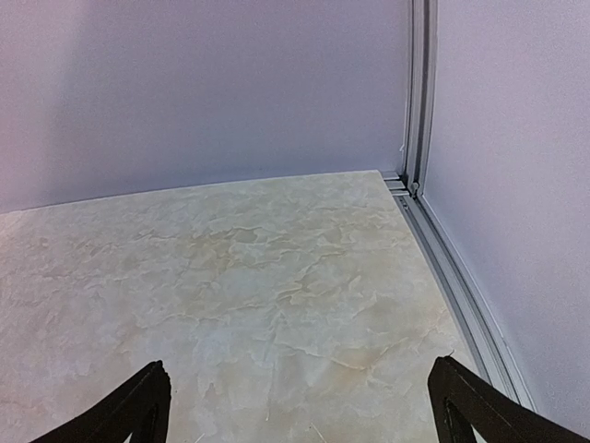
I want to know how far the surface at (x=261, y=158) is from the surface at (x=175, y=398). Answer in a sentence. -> Measured point to point, the surface at (x=261, y=158) and the surface at (x=175, y=398) are 13.9in apart.
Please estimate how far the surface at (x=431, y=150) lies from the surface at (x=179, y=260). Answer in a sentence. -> Measured in 3D, the distance from the surface at (x=431, y=150) to the surface at (x=179, y=260) is 14.2in.
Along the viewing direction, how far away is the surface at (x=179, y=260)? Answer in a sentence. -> Relative to the camera, the surface at (x=179, y=260) sits at a depth of 12.7in.
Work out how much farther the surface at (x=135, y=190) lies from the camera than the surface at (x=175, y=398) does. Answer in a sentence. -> Taking the surface at (x=175, y=398) as the reference, the surface at (x=135, y=190) is farther away by 11.4in.
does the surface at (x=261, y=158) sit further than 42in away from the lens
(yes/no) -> No.
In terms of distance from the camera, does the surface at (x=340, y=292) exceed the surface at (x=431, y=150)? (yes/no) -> No.
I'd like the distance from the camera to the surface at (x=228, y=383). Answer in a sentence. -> The distance from the camera to the surface at (x=228, y=383) comes out to 8.1in.
